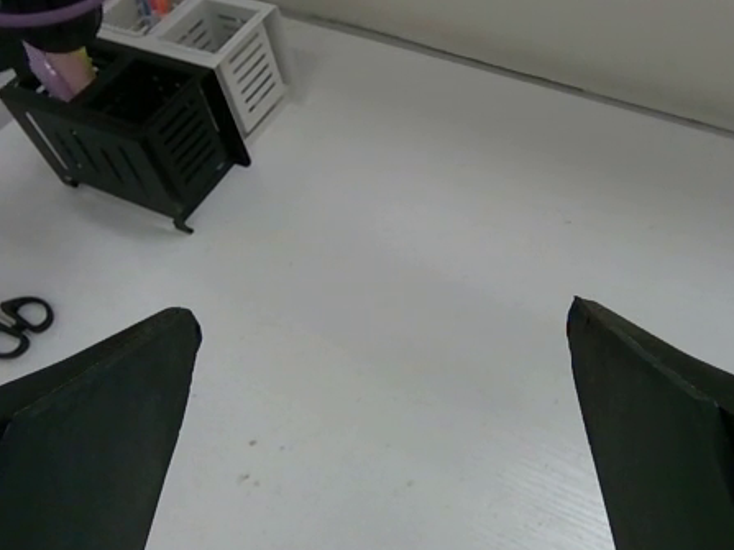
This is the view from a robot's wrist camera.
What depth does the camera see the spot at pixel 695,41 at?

Around 60 cm.

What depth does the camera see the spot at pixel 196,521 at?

Around 50 cm.

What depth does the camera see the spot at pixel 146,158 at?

Around 58 cm.

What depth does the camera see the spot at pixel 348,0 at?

Around 82 cm.

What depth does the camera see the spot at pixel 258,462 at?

Around 52 cm.

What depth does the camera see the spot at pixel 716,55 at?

Around 60 cm.

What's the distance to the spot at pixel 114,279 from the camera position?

It's roughly 64 cm from the lens.

